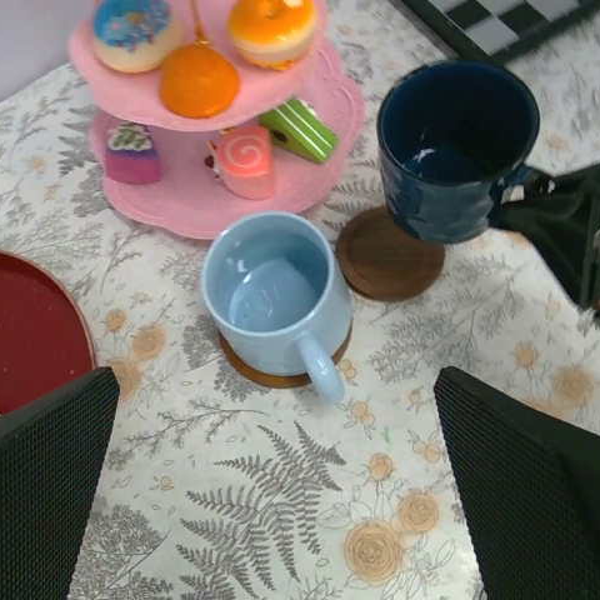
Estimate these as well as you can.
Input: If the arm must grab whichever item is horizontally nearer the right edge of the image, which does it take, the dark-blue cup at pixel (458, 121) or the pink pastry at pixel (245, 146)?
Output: the dark-blue cup
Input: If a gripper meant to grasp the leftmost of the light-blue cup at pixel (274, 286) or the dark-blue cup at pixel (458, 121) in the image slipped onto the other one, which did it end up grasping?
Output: the dark-blue cup
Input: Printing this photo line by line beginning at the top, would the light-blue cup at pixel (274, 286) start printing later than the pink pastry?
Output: yes
